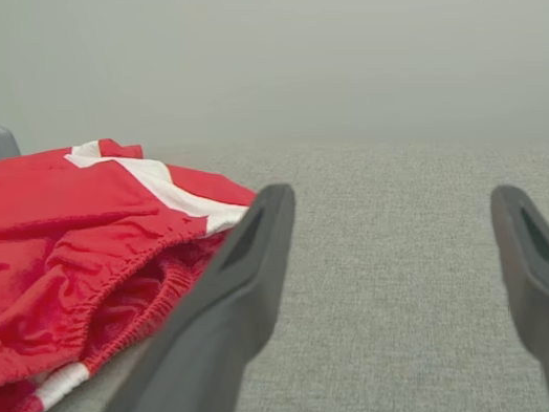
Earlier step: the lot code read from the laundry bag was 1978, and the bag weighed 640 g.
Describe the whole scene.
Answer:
A crumpled red garment with white stripes and a gathered elastic edge lies on the left of a grey, fabric-like surface. Two dark grey gripper fingers reach in from the bottom and right, and a plain pale grey background fills the top.
What's the camera's distance to pixel (130,209)? Round it. Write numbers in words.
Answer:
thirty-two centimetres
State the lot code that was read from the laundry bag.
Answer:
1978
Pixel (413,6) and the shorts at (43,275): distance? Round it. Write numbers in words.
Answer:
fifty-two centimetres
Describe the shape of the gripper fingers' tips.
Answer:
The tips are rounded.
In this picture, how far from the camera is pixel (204,154)? Round it. Write numbers in words.
Answer:
forty-seven centimetres
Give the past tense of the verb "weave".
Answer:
Wove
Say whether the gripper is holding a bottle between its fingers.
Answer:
No, it isn't.
